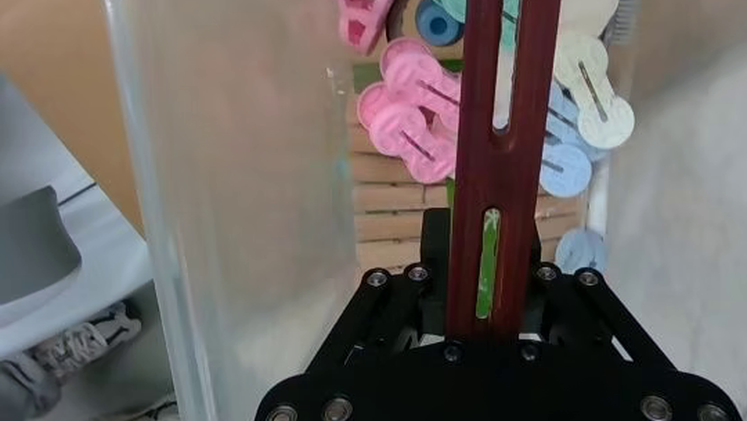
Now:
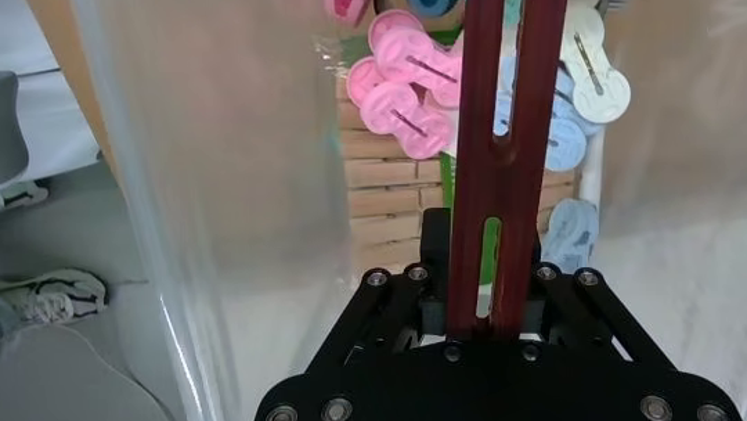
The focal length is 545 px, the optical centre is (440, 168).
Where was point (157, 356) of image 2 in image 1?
out of view
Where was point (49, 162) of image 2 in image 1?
[122, 280]
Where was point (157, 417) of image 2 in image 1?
out of view
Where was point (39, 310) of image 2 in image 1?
out of view
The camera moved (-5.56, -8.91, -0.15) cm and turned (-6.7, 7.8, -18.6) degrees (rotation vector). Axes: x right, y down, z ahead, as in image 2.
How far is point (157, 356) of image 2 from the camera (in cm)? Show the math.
Same point in image 1: out of view, so can't triangulate
Estimated depth ≈ 119.8 cm
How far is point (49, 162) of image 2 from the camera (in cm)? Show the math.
Same point in image 1: (122, 280)
Lens distortion: small
Corrected for the turn = (122, 280) rotated by (6.7, -7.8, 18.6) degrees = (6, 95)
Shift in y = 95 - 162 = -67 px
Pixels from centre = 95 - 168 = -73 px
Depth = (focal length * move down - pixels from centre * move ahead) / shift = (545 * (-8.91) - (-73) * (-0.15)) / (-67) = (-4855.95 - 10.95) / (-67) = -4866.9 / (-67) = 72.6 cm
